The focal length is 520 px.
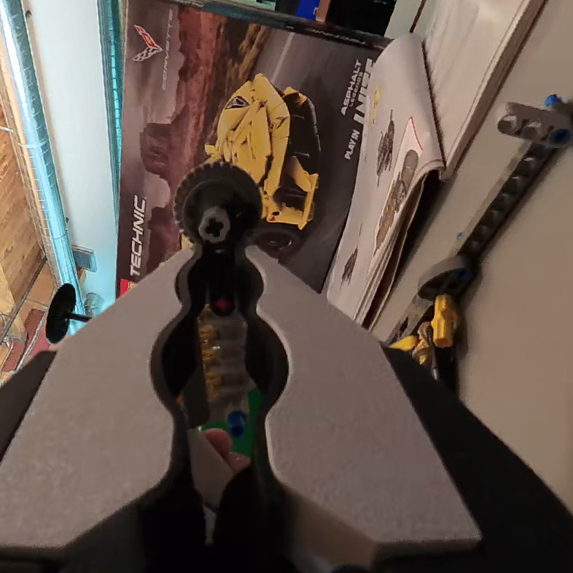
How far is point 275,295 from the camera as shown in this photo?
110 mm

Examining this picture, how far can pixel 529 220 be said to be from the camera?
19.4 cm

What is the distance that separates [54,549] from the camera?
5.9cm

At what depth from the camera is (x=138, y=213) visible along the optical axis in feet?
1.998

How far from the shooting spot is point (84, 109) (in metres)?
4.683

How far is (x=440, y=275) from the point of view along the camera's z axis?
226 millimetres

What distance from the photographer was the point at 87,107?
466.6cm

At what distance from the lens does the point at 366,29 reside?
1.882m
